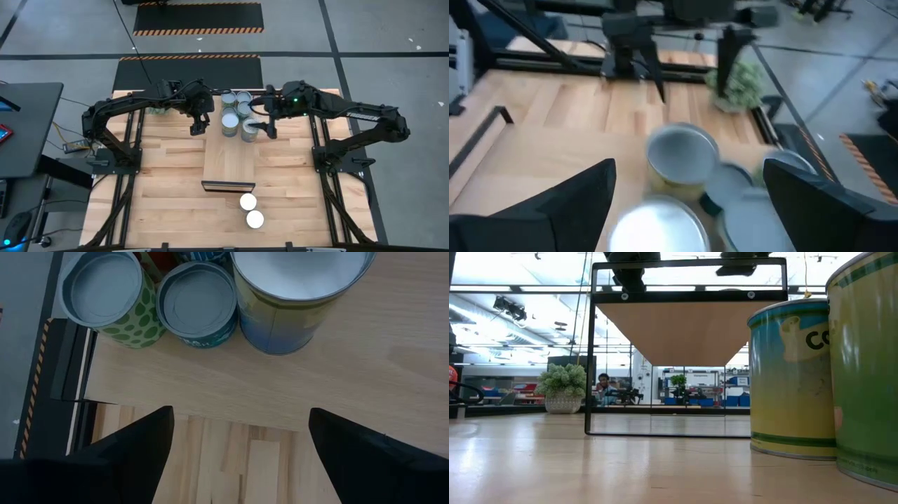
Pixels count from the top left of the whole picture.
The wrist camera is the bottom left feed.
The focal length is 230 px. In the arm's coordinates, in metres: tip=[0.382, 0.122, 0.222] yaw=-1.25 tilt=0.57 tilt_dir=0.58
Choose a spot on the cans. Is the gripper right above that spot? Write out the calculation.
Cans: pixel (197, 300)
Spot straight below the gripper: (254, 422)
Offset right in the picture ~ -0.041 m
Offset up in the picture ~ 0.096 m
Picture right, in the arm's axes = (cos(yaw), sin(yaw)) = (cos(-1.25), sin(-1.25)) = (0.315, -0.949)
Picture up, in the arm's axes = (-sin(yaw), cos(yaw)) = (0.949, 0.315)
Move = offset right * picture right + offset up * picture up = -0.041 * (0.315, -0.949) + 0.096 * (0.949, 0.315) = (0.078, 0.069) m
Goal = tip + move = (0.382, 0.122) + (0.078, 0.069) = (0.460, 0.191) m
Distance to move = sqrt(0.078**2 + 0.069**2) = 0.104 m
Lined up (within 0.02 m)? 0.104 >= 0.02, so no
